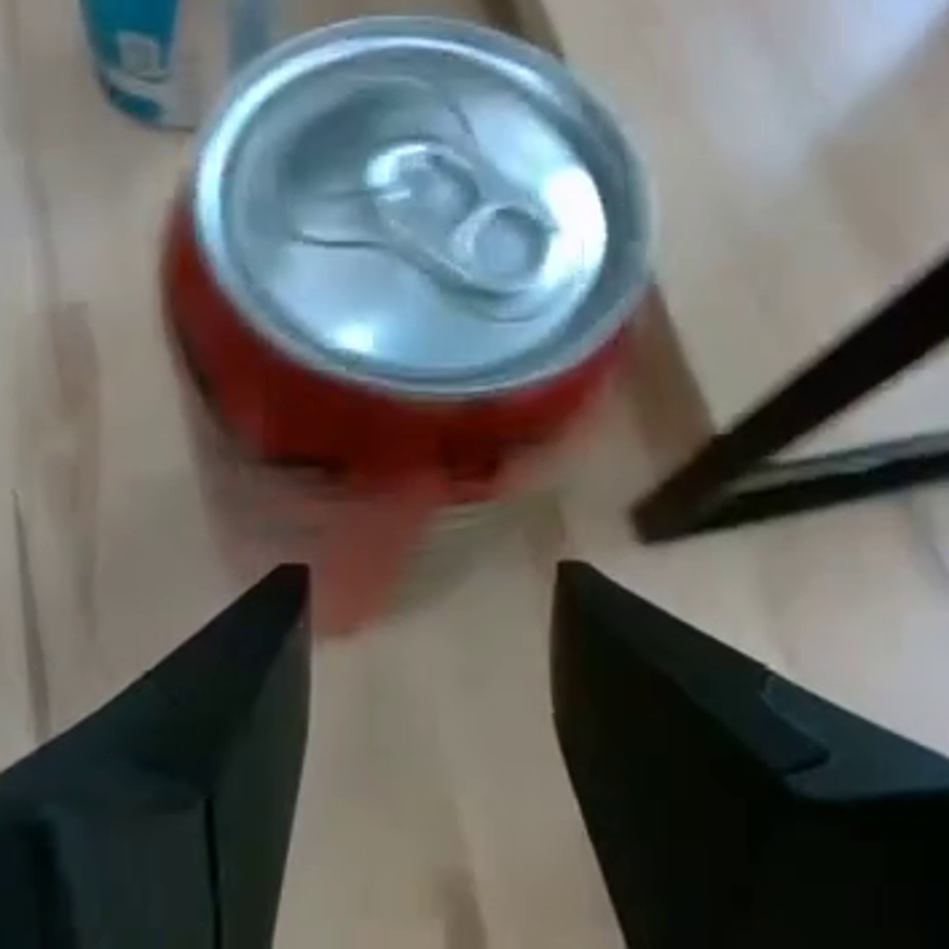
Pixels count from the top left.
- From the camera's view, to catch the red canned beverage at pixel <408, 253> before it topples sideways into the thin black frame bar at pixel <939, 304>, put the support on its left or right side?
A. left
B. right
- B. right
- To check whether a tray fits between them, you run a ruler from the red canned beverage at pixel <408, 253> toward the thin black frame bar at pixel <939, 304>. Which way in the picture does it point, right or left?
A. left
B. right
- B. right
